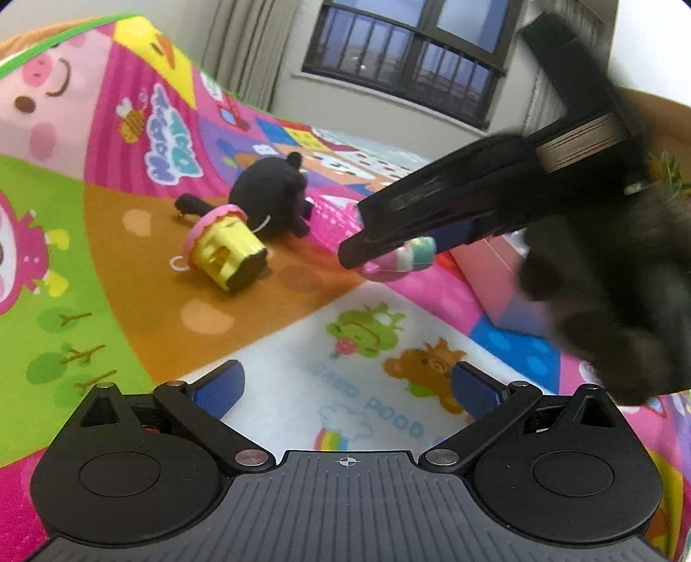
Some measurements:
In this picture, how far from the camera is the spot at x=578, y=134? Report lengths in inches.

Approximately 3.1 in.

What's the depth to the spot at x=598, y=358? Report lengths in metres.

Approximately 0.107 m.

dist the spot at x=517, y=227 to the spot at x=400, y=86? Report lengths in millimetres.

Approximately 2219 mm.

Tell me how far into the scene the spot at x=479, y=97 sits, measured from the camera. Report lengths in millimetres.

Approximately 1960 mm.

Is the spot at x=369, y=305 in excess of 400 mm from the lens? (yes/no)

No.

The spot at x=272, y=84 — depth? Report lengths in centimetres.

Approximately 165.0 cm.

